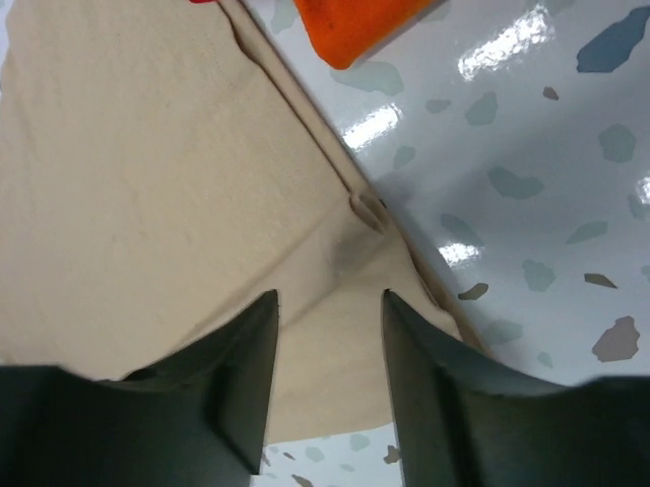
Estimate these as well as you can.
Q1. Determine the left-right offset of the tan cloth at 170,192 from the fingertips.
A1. Left by 94 millimetres

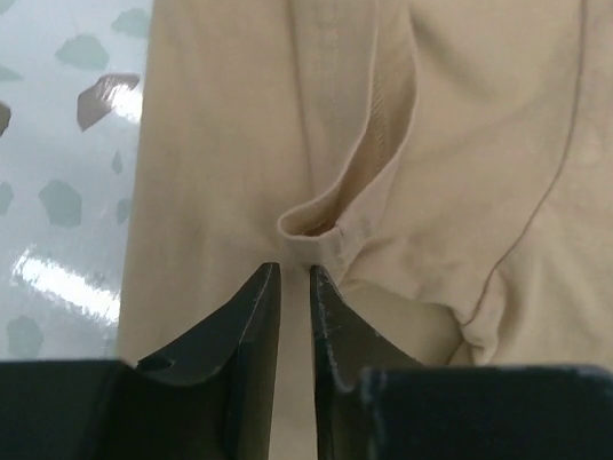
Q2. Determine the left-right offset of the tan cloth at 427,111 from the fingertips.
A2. Right by 50 millimetres

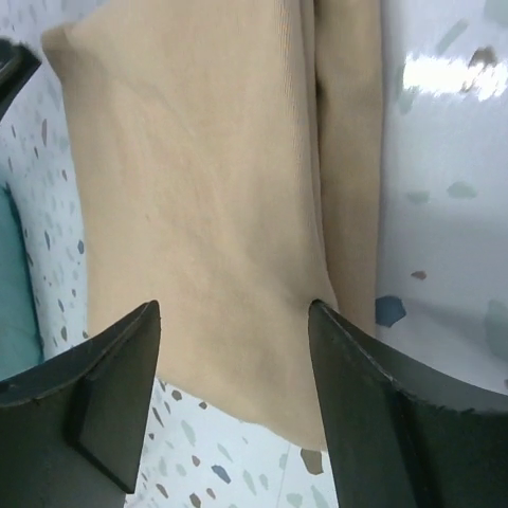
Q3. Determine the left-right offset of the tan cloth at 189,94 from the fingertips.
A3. Left by 20 millimetres

